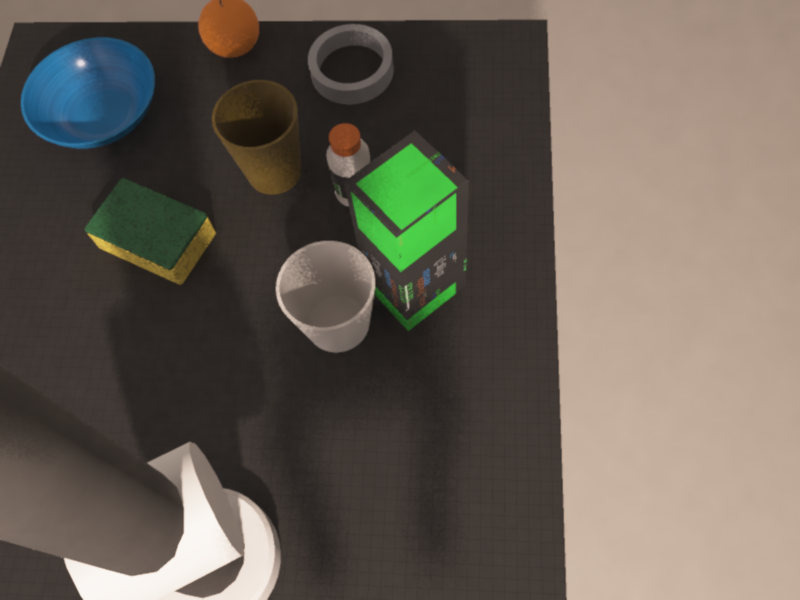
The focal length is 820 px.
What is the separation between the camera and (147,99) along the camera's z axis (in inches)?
36.05

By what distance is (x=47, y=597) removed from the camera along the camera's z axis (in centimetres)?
71.7

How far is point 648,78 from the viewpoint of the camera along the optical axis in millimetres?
1882

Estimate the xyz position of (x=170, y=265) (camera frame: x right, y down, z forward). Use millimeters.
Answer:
(-225, -34, 804)

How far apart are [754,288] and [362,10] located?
1.124 meters

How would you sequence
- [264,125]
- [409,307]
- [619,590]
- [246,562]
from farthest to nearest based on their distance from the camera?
[619,590] > [264,125] > [409,307] > [246,562]

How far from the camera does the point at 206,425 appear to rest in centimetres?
77.4

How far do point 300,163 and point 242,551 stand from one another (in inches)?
17.21

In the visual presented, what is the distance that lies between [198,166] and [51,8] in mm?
1484

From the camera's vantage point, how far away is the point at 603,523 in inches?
58.02

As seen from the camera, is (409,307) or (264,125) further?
(264,125)

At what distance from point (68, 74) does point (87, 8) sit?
130.3cm

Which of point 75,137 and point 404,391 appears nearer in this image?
point 404,391

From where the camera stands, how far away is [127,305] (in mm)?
833

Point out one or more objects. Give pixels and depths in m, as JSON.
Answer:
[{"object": "box", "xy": [411, 226], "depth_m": 0.636}]

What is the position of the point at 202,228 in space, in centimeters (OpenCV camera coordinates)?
(-20.0, -7.2, 83.0)

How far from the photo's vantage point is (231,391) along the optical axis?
0.787 meters

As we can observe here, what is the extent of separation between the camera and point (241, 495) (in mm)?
712
